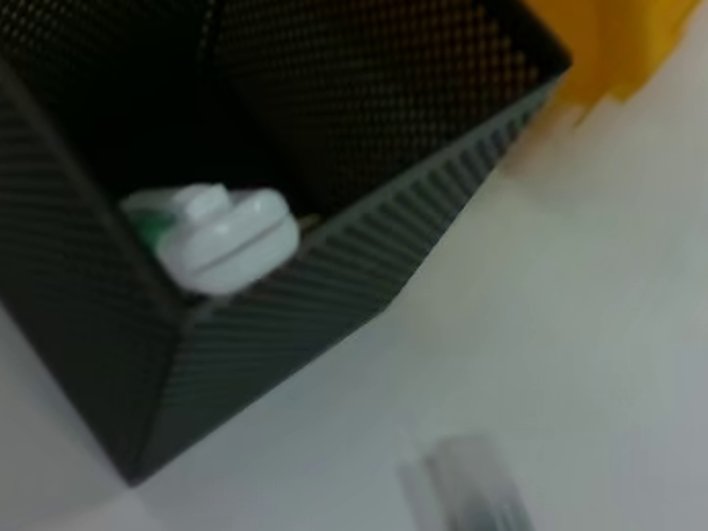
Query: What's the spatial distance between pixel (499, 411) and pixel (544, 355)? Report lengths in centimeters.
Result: 1.8 centimeters.
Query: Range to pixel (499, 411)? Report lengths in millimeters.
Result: 282 millimeters.
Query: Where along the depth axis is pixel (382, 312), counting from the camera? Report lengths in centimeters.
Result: 28.4 centimeters.
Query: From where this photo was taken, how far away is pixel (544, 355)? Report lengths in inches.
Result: 11.4 inches.
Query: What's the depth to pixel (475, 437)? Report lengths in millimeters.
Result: 278 millimeters.
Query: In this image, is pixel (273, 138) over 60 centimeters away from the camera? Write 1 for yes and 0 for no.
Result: 0
